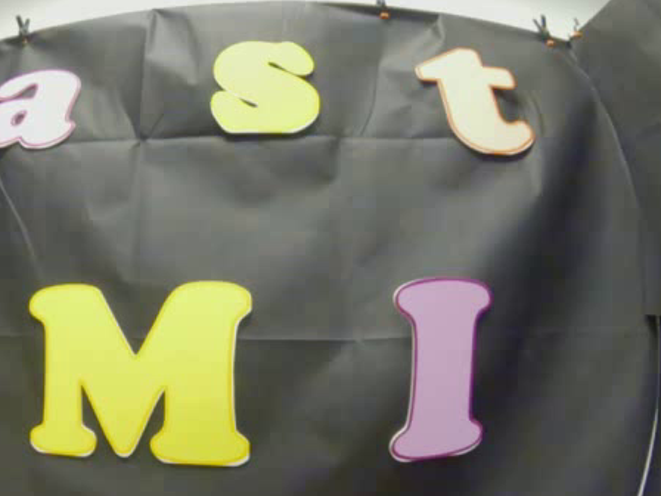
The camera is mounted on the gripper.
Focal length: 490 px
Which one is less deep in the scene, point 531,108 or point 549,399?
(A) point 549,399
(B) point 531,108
A
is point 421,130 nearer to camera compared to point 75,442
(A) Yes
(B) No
B
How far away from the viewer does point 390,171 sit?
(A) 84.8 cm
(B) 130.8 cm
A
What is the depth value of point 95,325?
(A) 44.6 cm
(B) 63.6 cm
B
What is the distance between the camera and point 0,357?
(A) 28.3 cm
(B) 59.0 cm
B
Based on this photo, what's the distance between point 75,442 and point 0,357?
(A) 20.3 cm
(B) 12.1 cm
A
